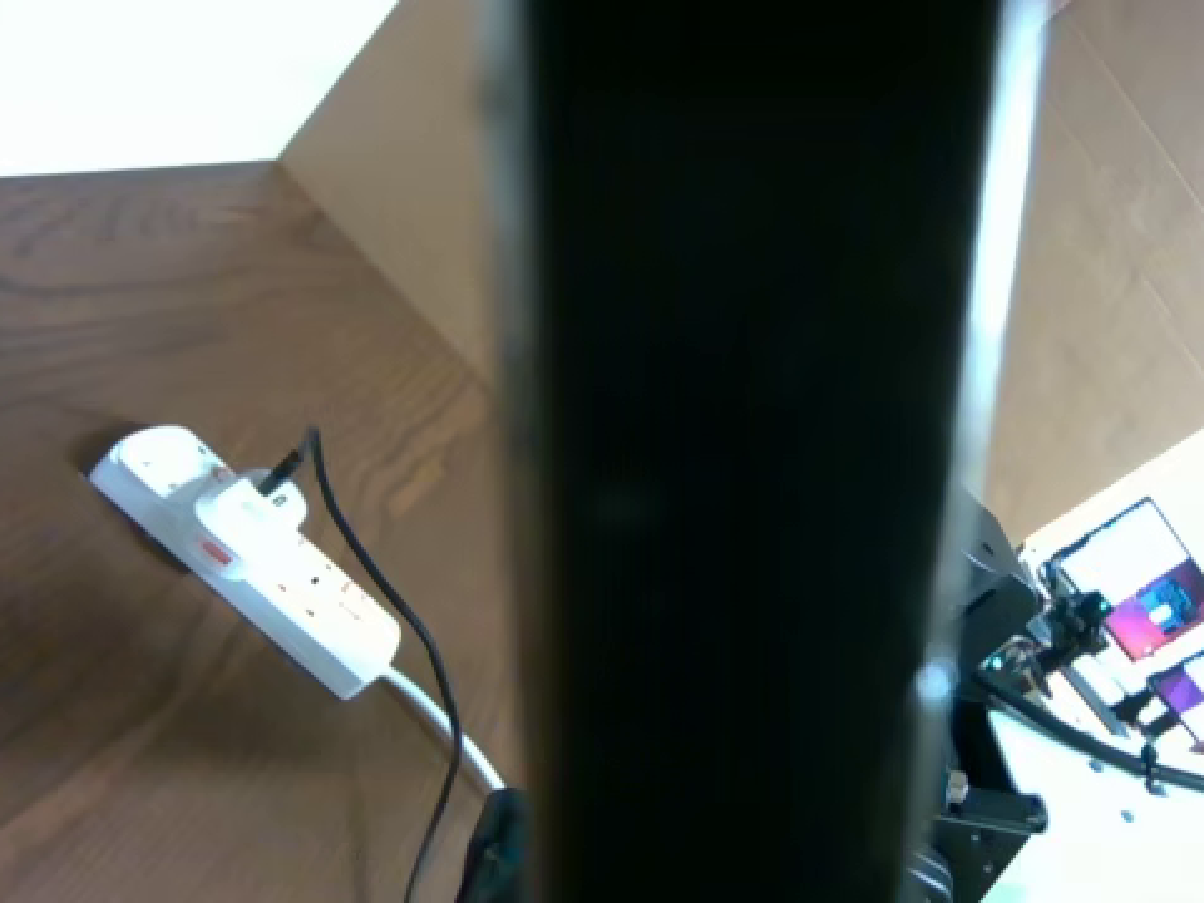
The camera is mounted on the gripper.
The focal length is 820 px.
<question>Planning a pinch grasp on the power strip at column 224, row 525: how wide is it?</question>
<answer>0.072m.</answer>
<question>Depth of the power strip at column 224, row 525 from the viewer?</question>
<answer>0.462m.</answer>
